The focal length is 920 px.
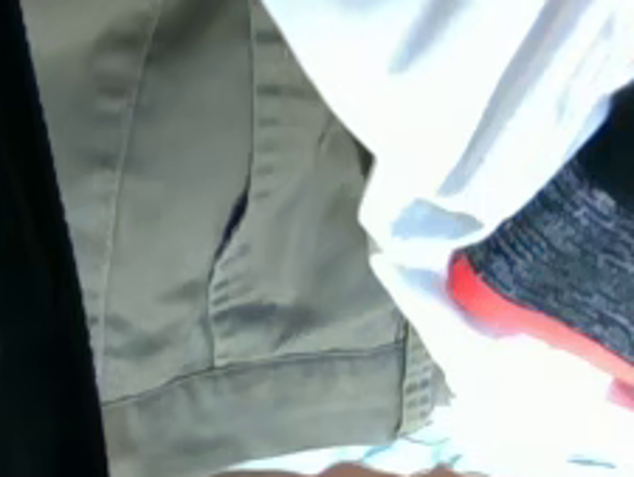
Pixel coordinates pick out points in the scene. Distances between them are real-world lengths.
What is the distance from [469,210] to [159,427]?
0.103 m

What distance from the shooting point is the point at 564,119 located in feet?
0.703

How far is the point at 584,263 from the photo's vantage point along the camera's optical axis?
0.852ft

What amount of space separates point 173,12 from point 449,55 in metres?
0.054

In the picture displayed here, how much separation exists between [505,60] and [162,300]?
95mm

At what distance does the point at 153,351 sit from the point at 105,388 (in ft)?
0.052

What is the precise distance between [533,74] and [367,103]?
0.034 metres

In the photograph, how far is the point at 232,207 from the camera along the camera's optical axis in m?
0.214

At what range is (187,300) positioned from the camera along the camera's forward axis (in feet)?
0.770

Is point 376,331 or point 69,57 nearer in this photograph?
point 69,57

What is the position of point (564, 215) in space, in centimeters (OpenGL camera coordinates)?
(5.8, 0.5, -24.6)

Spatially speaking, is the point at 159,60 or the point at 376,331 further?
the point at 376,331

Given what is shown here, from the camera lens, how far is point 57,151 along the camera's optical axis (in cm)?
19.4

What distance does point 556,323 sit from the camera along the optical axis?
27.2 cm

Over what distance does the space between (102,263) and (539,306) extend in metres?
0.122

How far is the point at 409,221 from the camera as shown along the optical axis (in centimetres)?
21.6

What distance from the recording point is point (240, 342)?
25.5cm

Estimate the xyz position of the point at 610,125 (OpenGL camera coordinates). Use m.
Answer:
(0.066, 0.026, -0.237)

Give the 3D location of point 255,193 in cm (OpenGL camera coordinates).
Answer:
(-1.5, 1.0, -20.8)

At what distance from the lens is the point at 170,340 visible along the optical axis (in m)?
0.239
